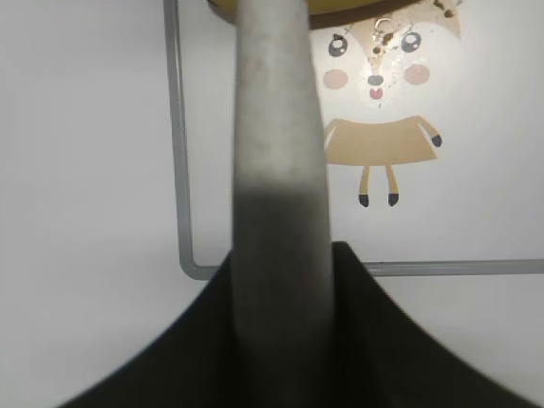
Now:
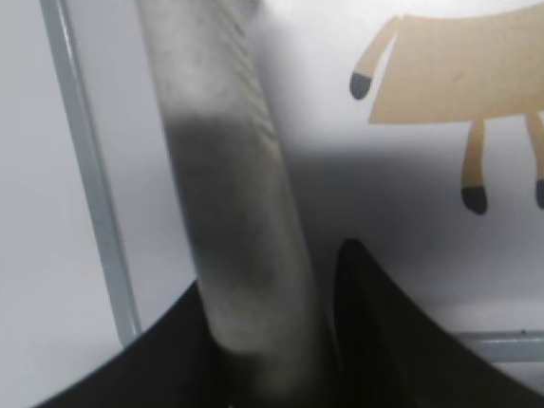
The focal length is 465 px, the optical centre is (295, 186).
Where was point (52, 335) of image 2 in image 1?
[127, 266]
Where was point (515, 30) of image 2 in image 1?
[383, 131]
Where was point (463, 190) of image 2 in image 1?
[359, 195]
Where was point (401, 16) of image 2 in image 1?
[338, 119]
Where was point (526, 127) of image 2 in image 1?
[385, 170]
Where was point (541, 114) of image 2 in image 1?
[391, 166]
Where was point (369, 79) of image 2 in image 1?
[323, 143]
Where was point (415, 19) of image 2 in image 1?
[344, 121]
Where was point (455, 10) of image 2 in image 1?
[360, 120]
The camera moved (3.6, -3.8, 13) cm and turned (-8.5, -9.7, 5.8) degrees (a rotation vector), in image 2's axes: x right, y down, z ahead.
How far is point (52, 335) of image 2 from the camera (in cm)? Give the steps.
Same point in image 1: (127, 266)
Lens distortion: small
Without the rotation = (127, 266) rotated by (8.5, 9.7, -5.8) degrees = (218, 206)
Parallax in x = 218 − 52 = 166 px
Pixels from centre = 218 − 295 = -77 px
Depth = (focal length × move right − pixels from centre × move ahead) / parallax = (465 × 3.6 − (-77) × 13) / 166 = (1674 − (-1001)) / 166 = 2675 / 166 = 16.1 cm
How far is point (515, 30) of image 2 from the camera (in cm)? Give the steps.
Same point in image 1: (383, 131)
Lens distortion: small
Without the rotation = (383, 131) rotated by (8.5, 9.7, -5.8) degrees = (462, 41)
Parallax in x = 462 − 515 = -53 px
Pixels from centre = 462 − 295 = 167 px
Depth = (focal length × move right − pixels from centre × move ahead) / parallax = (465 × 3.6 − 167 × 13) / (-53) = (1674 − 2171) / (-53) = -497 / (-53) = 9.4 cm
